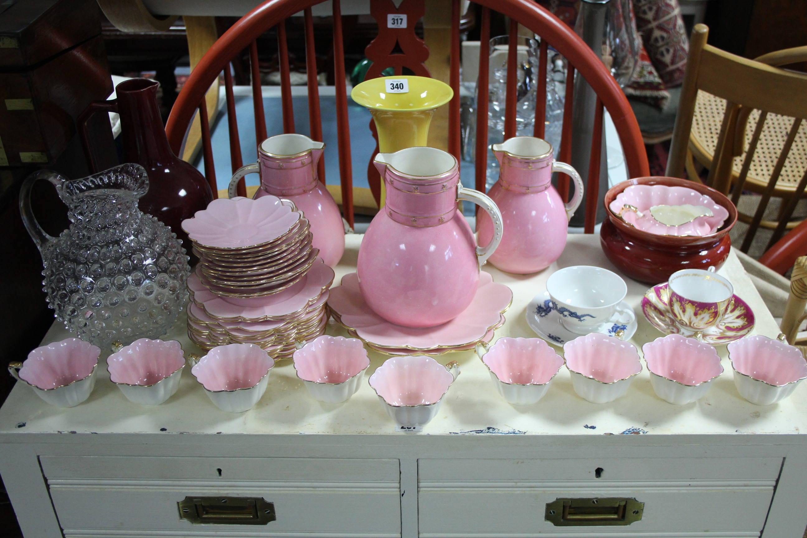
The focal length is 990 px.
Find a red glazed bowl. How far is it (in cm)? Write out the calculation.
Position in the image: (663, 249)
Edges: (600, 241), (727, 235)
Size in the image = sqrt((727 - 600)**2 + (241 - 235)**2) = 127 px
Physical size ~ 17.1 cm
Distance = focal length * physical size / size in the image = 990 * 17.1 / 127 = 133.3 cm
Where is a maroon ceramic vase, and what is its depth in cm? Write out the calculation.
Position in the image: (153, 156)
Edges: (116, 86), (194, 257)
Size in the image = sqrt((194 - 116)**2 + (257 - 86)**2) = 188 px
Physical size ~ 24.3 cm
Distance = focal length * physical size / size in the image = 990 * 24.3 / 188 = 128.0 cm
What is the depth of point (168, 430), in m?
1.138
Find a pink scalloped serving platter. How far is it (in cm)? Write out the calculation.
Position in the image: (421, 337)
Edges: (339, 318), (500, 316)
Size in the image = sqrt((500 - 339)**2 + (318 - 316)**2) = 161 px
Physical size ~ 20.4 cm
Distance = focal length * physical size / size in the image = 990 * 20.4 / 161 = 125.4 cm
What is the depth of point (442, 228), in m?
1.182
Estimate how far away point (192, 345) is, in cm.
125.2
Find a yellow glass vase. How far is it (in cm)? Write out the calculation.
Position in the image: (402, 110)
Edges: (381, 204), (432, 78)
Size in the image = sqrt((432 - 381)**2 + (204 - 78)**2) = 136 px
Physical size ~ 17.7 cm
Distance = focal length * physical size / size in the image = 990 * 17.7 / 136 = 128.8 cm
